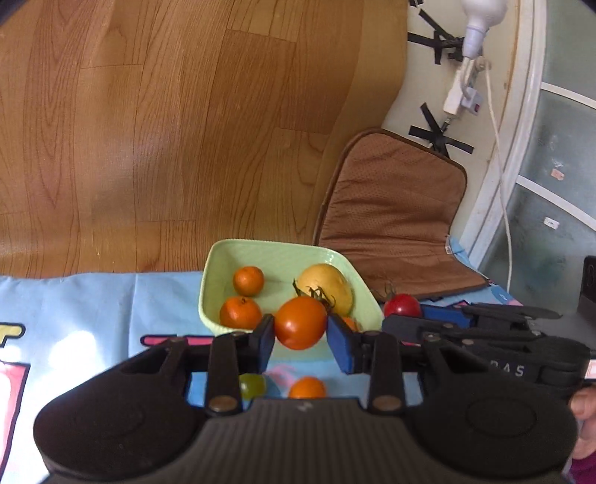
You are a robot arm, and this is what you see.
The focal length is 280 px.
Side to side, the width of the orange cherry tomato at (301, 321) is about 2.6 centimeters.
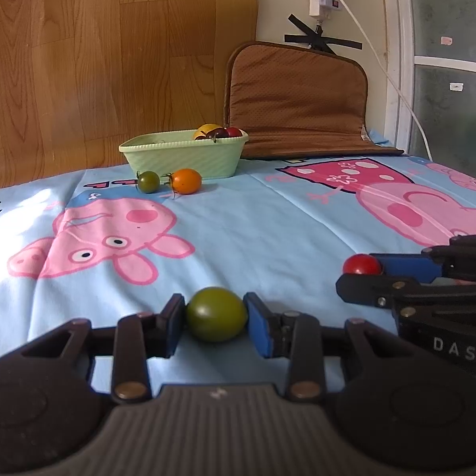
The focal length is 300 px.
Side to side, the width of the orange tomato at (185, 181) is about 3.5 centimeters.
